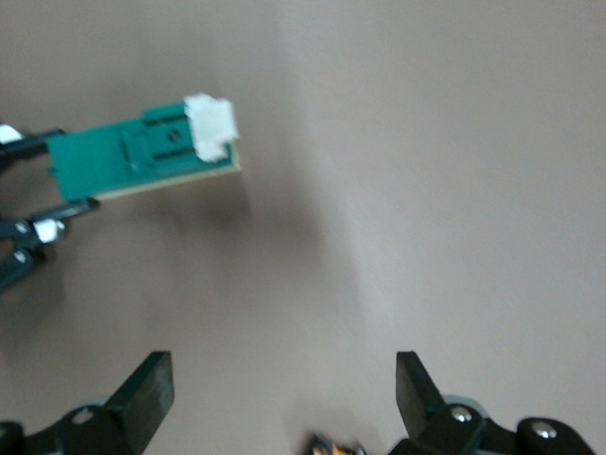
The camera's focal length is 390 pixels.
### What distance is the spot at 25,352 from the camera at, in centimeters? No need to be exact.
30 centimeters

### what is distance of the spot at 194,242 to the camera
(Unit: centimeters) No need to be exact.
29 centimeters

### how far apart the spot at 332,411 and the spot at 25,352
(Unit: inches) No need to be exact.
10 inches

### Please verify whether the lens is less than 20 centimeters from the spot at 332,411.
no

